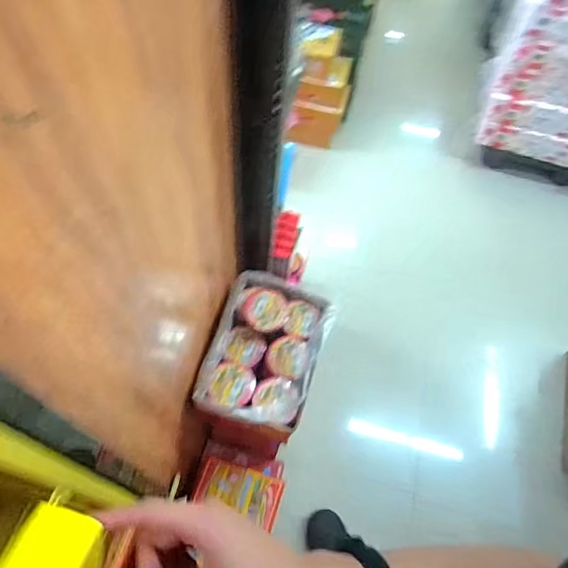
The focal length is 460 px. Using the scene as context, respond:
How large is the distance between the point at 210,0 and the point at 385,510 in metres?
1.538

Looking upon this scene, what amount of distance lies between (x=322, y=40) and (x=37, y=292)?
1988 mm

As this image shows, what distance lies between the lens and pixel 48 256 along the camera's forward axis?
32.9 cm

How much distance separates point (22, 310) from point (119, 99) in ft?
0.596

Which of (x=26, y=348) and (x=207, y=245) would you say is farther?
(x=207, y=245)

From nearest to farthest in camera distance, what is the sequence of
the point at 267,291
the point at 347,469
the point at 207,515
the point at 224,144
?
the point at 207,515 < the point at 224,144 < the point at 267,291 < the point at 347,469

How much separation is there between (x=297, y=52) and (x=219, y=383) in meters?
0.627

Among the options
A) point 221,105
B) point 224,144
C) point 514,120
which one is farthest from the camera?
point 514,120

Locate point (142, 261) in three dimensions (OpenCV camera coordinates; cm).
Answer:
(-15.6, -2.5, 50.2)

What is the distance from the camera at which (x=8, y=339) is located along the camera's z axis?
0.311 metres

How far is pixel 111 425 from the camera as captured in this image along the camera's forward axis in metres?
0.536

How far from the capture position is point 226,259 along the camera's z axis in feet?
3.103

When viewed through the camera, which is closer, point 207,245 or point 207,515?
point 207,515

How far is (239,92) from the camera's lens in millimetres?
685

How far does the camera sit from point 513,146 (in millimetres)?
2183

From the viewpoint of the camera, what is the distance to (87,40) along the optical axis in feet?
1.017

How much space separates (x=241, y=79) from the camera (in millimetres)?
679

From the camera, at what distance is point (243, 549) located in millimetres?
317

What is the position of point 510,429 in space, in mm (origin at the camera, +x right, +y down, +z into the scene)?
(963, 619, 1945)

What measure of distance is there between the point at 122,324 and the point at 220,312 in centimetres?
47.4

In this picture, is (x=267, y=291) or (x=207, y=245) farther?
(x=267, y=291)

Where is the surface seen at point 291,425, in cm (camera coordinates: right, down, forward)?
(1.5, 27.9, 90.0)

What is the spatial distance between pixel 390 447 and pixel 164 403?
106.8cm
